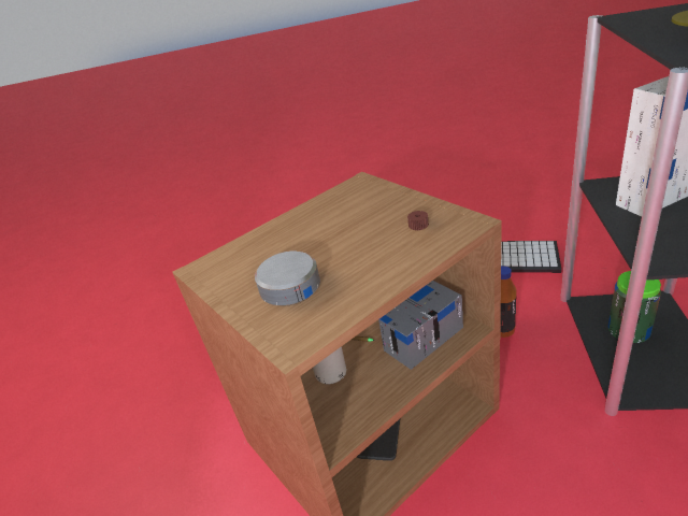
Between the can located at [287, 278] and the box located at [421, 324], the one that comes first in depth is the can.
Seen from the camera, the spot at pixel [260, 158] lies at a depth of 2.25 meters.
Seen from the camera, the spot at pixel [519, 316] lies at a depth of 1.19 meters.
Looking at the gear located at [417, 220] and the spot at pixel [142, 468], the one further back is the spot at pixel [142, 468].
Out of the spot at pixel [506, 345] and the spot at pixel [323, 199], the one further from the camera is the spot at pixel [506, 345].
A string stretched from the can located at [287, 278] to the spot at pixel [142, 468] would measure 0.62 meters.
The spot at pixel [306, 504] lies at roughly 0.85 meters from the camera.
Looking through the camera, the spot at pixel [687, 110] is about 0.81 meters away.
